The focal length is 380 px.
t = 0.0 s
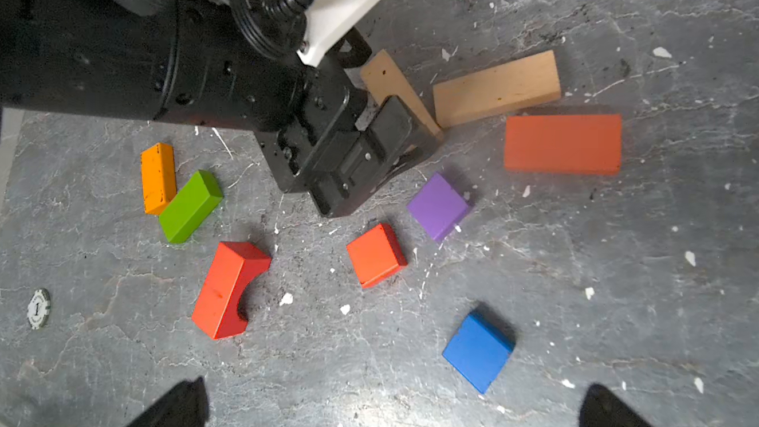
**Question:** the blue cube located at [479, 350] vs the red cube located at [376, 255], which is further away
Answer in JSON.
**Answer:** {"estimate": "red cube"}

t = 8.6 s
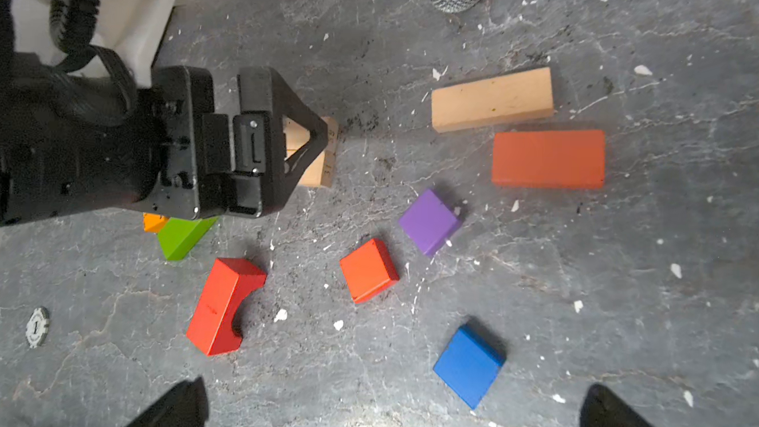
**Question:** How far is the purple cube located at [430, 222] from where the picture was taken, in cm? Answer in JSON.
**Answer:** {"estimate_cm": 24.4}

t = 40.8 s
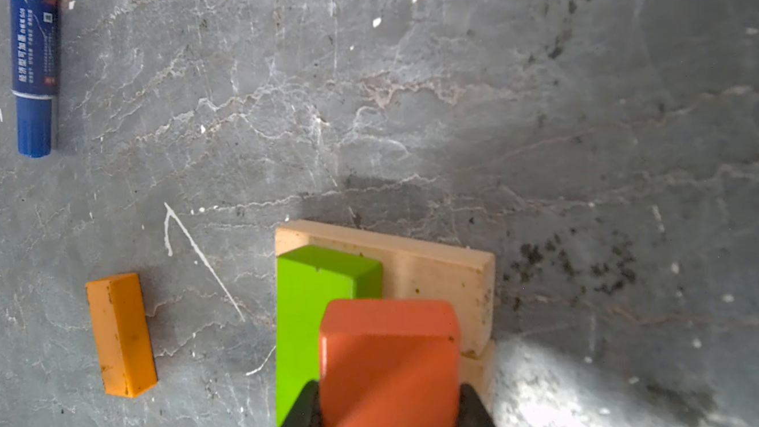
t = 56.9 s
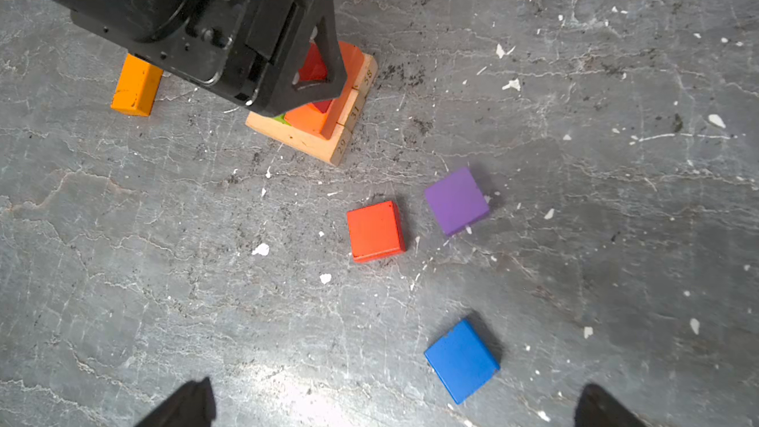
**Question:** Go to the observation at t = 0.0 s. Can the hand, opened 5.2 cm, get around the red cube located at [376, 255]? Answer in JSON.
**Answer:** {"estimate": true}

